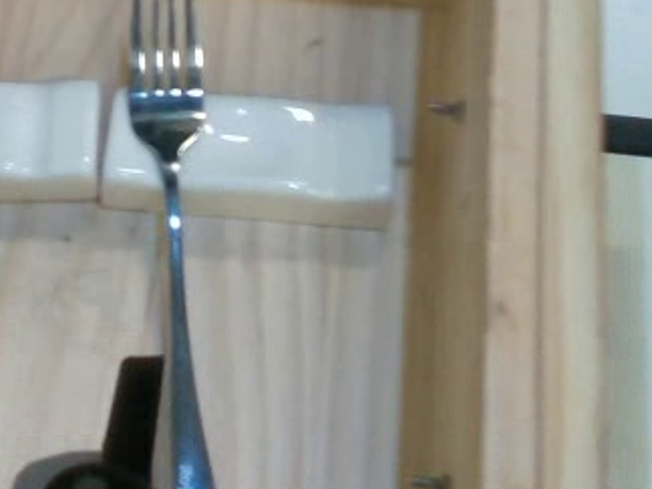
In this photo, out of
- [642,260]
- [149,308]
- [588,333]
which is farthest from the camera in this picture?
[642,260]

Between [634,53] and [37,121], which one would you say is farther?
[634,53]

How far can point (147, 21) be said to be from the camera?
449 mm

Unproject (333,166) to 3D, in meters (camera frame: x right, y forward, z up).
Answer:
(0.003, 0.431, 0.028)

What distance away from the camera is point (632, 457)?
44.3 centimetres

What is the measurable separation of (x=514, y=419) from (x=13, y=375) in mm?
179

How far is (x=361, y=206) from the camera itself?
0.431 m

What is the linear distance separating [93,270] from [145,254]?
20mm

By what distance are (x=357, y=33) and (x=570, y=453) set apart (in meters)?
0.203

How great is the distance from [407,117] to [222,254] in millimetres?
88

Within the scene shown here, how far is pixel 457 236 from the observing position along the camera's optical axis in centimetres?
39.0

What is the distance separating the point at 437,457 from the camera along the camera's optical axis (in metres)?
0.383

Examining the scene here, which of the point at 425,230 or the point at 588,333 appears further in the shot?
the point at 425,230

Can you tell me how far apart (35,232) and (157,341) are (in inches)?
2.41

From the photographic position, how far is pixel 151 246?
17.18 inches

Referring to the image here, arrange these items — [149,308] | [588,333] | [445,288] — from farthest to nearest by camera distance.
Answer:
[149,308]
[445,288]
[588,333]

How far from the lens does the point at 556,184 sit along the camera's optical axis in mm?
357

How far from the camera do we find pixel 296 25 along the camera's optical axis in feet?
1.544

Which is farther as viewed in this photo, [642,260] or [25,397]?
[642,260]

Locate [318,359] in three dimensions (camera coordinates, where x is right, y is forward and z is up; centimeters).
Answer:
(-0.3, 42.7, -4.0)

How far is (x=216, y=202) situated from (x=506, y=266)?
124 millimetres

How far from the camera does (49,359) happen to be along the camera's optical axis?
1.379 ft

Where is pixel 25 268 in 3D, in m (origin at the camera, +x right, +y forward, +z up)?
(-0.108, 0.430, -0.009)
